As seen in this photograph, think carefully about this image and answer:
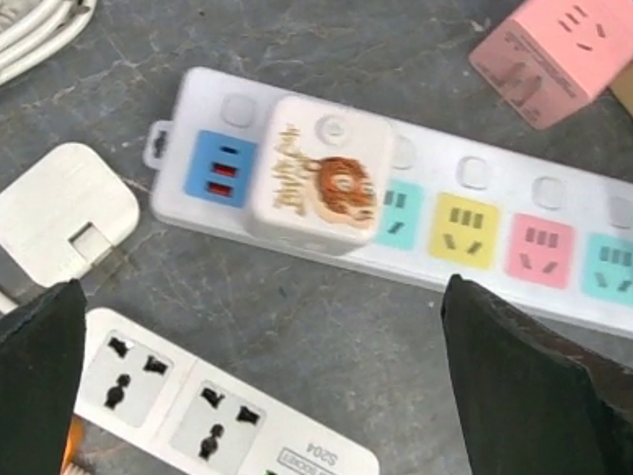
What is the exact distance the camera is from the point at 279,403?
33.6cm

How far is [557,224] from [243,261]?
16.4cm

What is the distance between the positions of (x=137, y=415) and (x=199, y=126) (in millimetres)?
142

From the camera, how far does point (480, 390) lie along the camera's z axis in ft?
0.420

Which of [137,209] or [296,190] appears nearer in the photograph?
[296,190]

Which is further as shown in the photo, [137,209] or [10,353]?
[137,209]

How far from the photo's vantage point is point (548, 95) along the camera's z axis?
1.237 ft

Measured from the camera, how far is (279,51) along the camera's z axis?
0.391m

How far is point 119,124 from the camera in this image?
14.53 inches

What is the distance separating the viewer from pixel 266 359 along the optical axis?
367 mm

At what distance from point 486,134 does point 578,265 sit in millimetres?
89

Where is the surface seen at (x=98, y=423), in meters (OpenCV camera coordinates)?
(-0.100, 0.085, 0.319)

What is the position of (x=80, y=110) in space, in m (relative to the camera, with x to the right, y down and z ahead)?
(-0.126, -0.068, 0.366)

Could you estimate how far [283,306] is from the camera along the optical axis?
0.372 metres

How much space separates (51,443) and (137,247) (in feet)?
0.811

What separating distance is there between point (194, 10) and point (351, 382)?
0.219m

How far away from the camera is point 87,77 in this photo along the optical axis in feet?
1.211

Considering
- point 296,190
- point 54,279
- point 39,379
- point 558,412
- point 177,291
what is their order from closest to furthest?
1. point 558,412
2. point 39,379
3. point 296,190
4. point 54,279
5. point 177,291

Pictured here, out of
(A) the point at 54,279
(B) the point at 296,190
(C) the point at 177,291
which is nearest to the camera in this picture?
(B) the point at 296,190

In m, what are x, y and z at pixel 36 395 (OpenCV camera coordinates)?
(-0.046, 0.026, 0.115)

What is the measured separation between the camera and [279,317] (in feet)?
1.219

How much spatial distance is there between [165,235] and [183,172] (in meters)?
0.038

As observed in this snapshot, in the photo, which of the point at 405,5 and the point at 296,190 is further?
the point at 405,5
